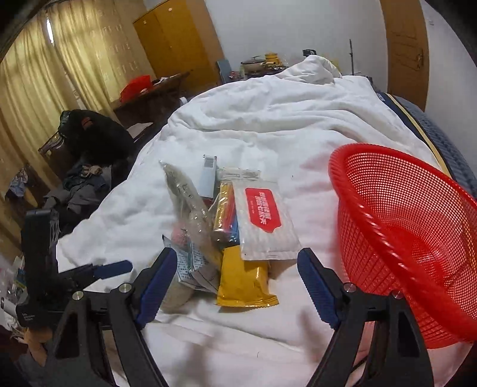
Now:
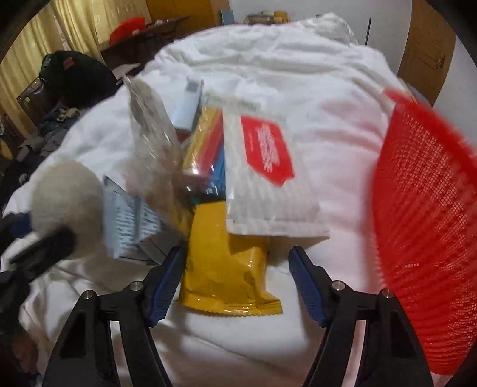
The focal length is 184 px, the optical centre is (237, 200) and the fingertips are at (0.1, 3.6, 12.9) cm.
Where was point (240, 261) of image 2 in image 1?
[251, 275]
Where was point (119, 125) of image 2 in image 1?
[159, 196]
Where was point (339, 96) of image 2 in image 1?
[318, 152]
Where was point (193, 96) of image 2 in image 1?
[211, 170]
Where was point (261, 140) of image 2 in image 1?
[258, 204]
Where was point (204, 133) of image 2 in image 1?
[224, 204]
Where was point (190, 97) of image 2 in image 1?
[208, 170]
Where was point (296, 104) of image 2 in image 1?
[285, 166]
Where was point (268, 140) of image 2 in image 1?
[263, 204]
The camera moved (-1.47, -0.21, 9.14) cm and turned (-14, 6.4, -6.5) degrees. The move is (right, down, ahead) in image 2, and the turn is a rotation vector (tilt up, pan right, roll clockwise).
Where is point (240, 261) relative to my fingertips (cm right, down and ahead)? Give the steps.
In image 1: (251, 275)
Lens distortion: too large to triangulate
Depth by eye: about 9.8 cm
Right of the camera = (x - centre x) * depth / focal length = (240 - 237) * 9.8 / 184 = 0.2 cm
Down from the camera = (y - centre y) * depth / focal length = (261 - 200) * 9.8 / 184 = 3.2 cm
Offset = (right, down, depth) - fingertips = (0.2, 3.2, 9.8) - (0.1, 3.6, 12.9) = (0.1, -0.4, -3.1) cm
Between the fingers? maybe
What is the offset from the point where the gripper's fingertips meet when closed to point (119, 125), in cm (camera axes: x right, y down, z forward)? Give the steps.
In image 1: (159, 196)
Lens distortion: too large to triangulate
Depth by eye: about 19.5 cm
Right of the camera: about -15.8 cm
Down from the camera: about -10.1 cm
Offset = (right, down, depth) - fingertips = (-15.8, -10.1, 19.5) - (0.1, 3.6, 12.9) = (-15.9, -13.7, 6.6) cm
Between the fingers? no
